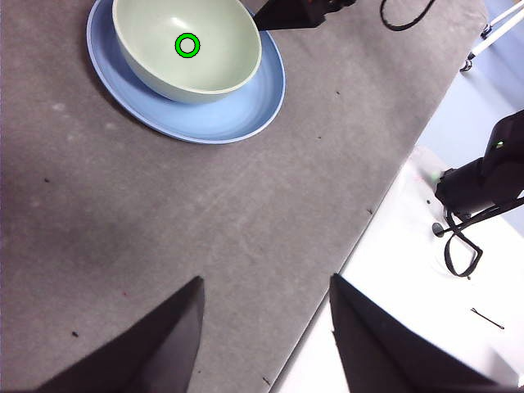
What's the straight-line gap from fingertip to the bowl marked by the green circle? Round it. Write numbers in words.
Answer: thirty-five centimetres
